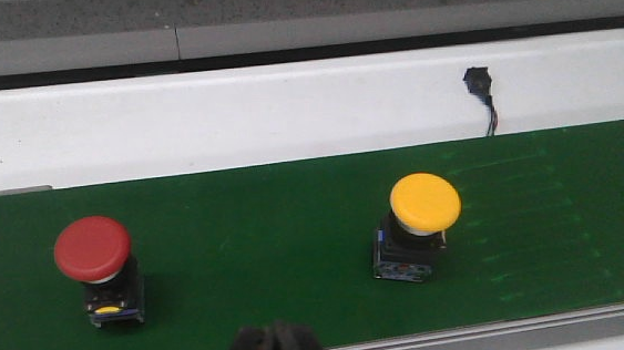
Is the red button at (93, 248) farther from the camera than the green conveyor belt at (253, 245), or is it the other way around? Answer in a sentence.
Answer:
In this photo, of the red button at (93, 248) and the green conveyor belt at (253, 245), the more distant one is the green conveyor belt.
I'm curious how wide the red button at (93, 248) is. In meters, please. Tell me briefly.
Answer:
Measured across, the red button at (93, 248) comes to 0.039 meters.
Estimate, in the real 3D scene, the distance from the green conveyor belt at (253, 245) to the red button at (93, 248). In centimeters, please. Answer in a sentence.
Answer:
Between the green conveyor belt at (253, 245) and the red button at (93, 248), the distance is 11.5 centimeters.
